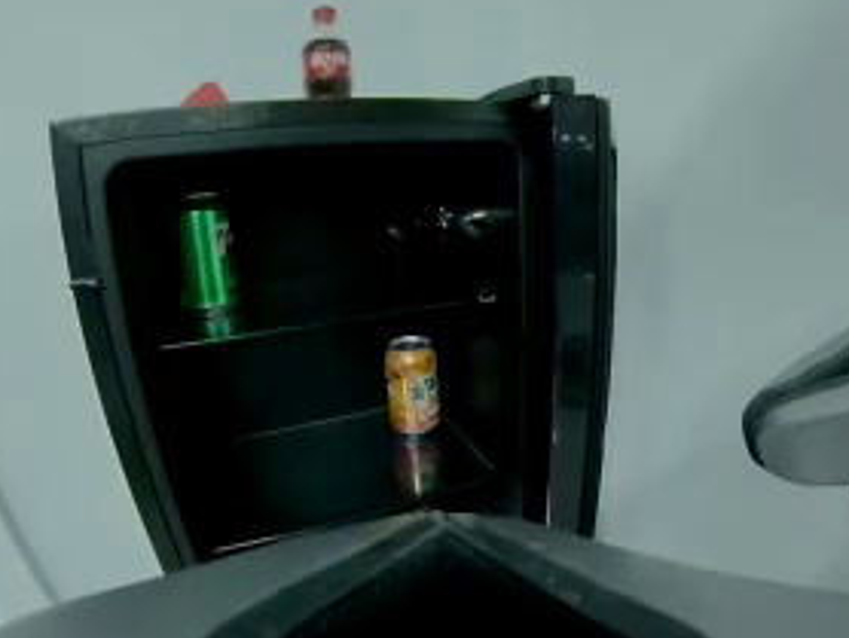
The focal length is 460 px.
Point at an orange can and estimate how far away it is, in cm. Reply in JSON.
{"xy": [407, 358], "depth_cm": 52.9}
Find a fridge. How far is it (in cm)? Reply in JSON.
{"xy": [456, 224], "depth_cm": 41.0}
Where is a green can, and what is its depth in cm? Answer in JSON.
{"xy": [203, 224], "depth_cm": 39.7}
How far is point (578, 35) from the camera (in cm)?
65.0
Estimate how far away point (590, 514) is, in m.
0.406
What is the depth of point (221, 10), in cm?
49.0
